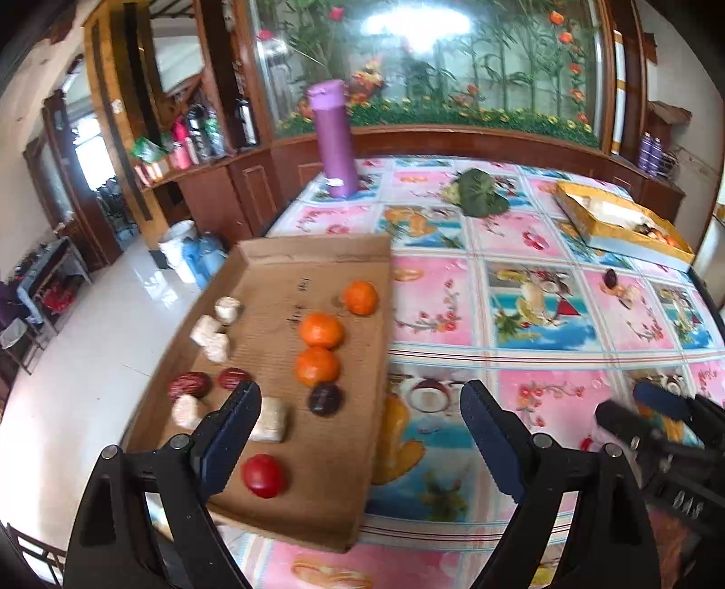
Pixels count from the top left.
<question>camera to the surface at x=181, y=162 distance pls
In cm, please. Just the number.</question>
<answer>129.3</answer>
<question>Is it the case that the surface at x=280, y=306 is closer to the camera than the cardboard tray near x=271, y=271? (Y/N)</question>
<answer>Y</answer>
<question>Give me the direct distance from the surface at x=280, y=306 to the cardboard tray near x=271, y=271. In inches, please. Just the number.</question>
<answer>2.9</answer>
